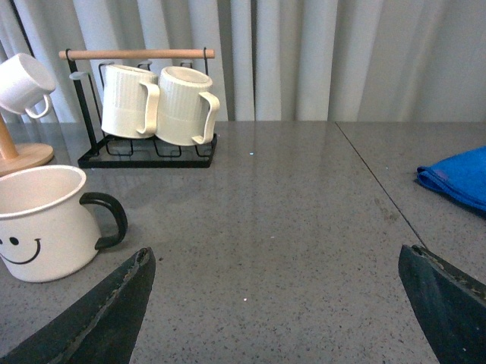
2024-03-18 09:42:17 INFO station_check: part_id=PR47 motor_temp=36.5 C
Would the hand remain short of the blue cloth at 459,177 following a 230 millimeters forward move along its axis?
yes

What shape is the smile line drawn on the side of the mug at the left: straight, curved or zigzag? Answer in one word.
Curved

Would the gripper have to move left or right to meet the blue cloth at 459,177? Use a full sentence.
With the gripper as reference, the blue cloth at 459,177 sits to the right.

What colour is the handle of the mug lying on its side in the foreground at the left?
The handle is black.

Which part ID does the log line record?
The log line records part ID PR47.

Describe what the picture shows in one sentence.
Several white mugs, some on or beside a black rack with a wooden bar, are on the left of a grey speckled surface, with a blue cloth at the right edge and dark gripper fingers in the foreground.

